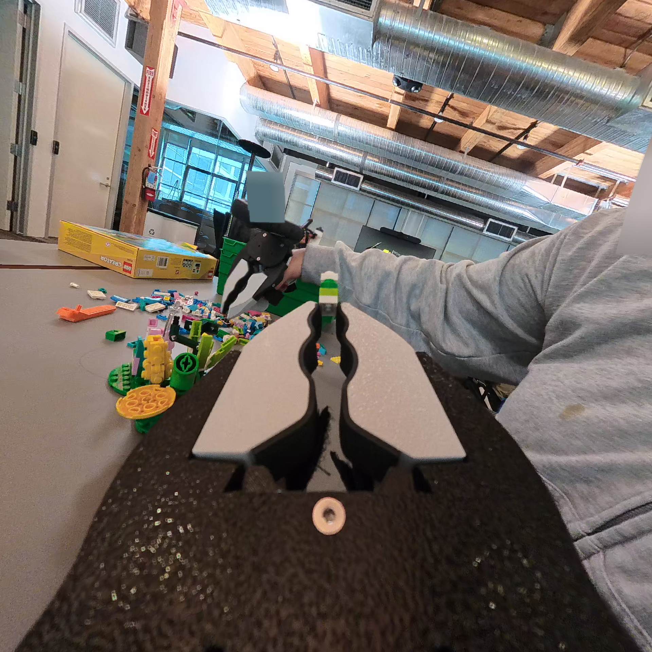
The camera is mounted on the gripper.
> Determine whether the spot at pixel (608, 47) is located at a distance greater than 5 m from the camera.
[a] Yes
[b] No
[b] No
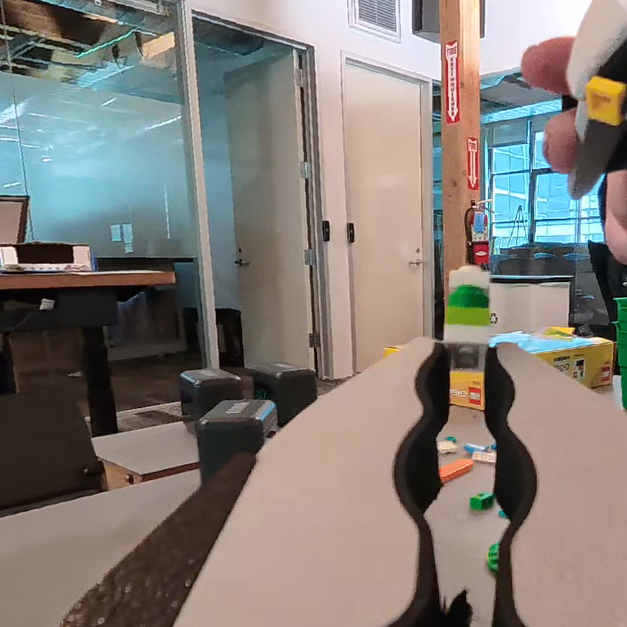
> Determine whether the spot at pixel (391, 534) is located at a distance greater than 0.2 m from the camera.
[a] No
[b] Yes
[a] No
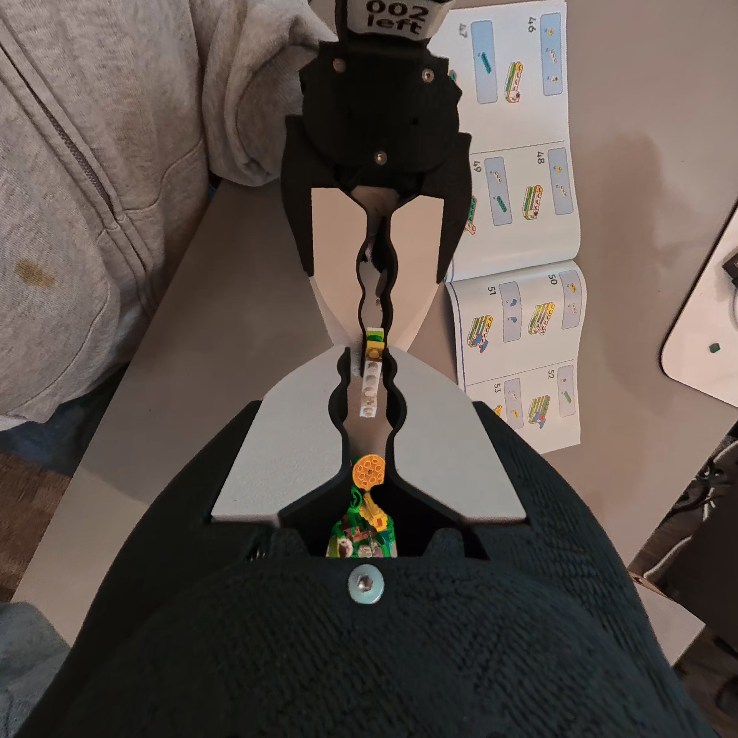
> Determine whether the spot at pixel (385, 377) is located at a distance greater than 0.2 m from the camera.
[a] No
[b] Yes
[a] No
